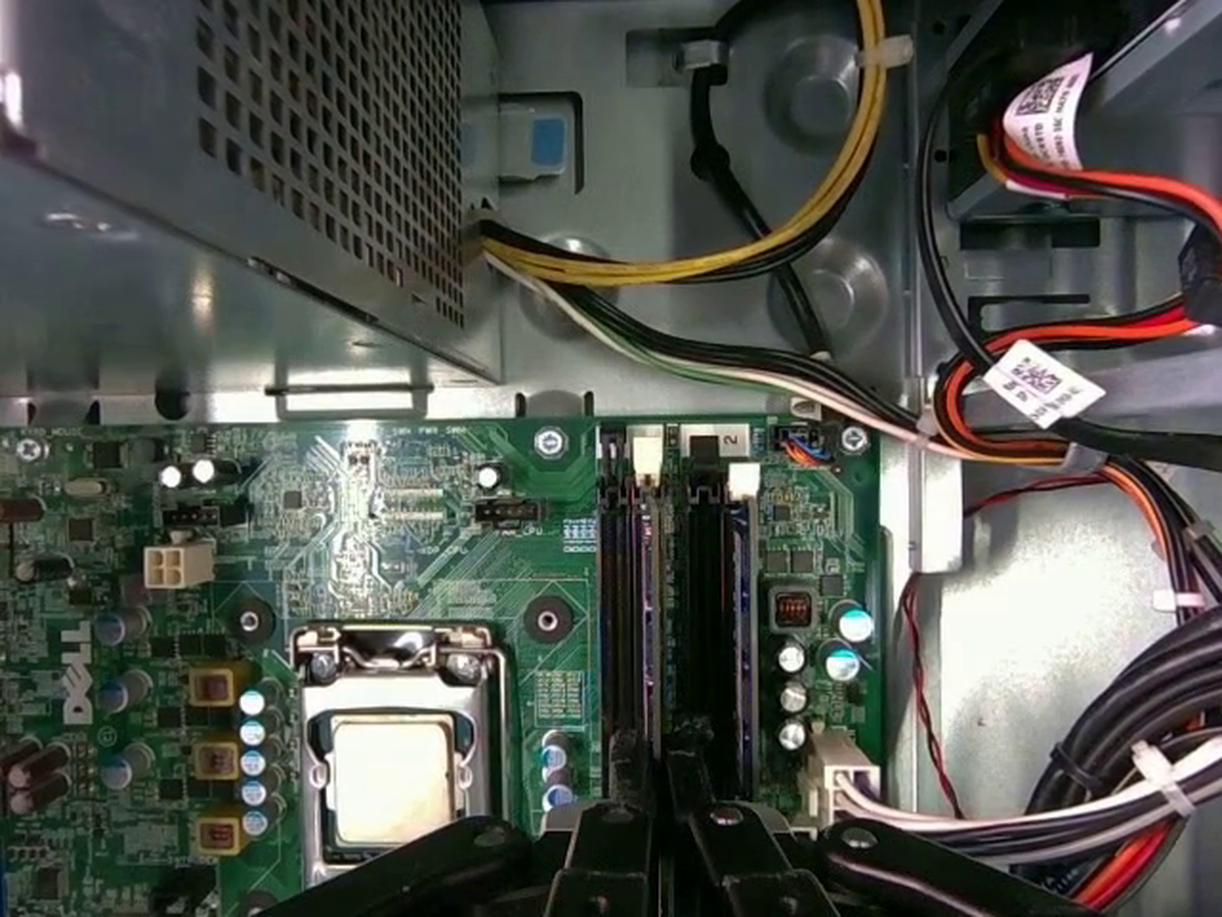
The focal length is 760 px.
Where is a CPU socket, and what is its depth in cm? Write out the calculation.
Pixel: (405, 702)
Endpoints: (300, 754), (502, 742)
Span in the image = sqrt((502 - 300)**2 + (754 - 742)**2) = 202 px
Actual span ~ 4.9 cm
Depth = focal length * actual span / span in the image = 760 * 4.9 / 202 = 18.4 cm
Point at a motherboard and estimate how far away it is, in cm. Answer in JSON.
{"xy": [298, 644], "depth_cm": 18.5}
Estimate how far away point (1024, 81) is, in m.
0.12
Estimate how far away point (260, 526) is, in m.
0.19
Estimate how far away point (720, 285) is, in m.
0.19
